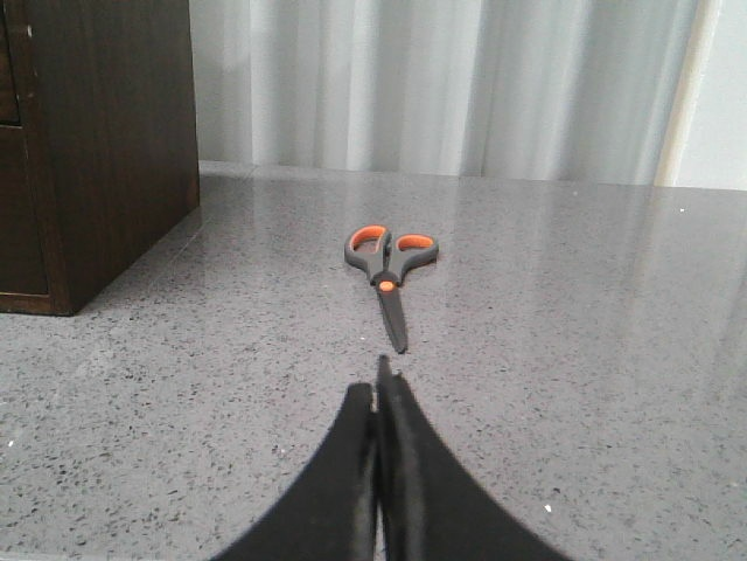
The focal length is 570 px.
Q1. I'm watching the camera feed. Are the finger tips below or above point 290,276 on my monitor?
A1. Below

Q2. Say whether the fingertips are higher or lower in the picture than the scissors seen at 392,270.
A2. Lower

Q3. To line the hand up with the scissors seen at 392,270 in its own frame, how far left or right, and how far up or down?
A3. Right by 1.2 centimeters / down by 8.3 centimeters

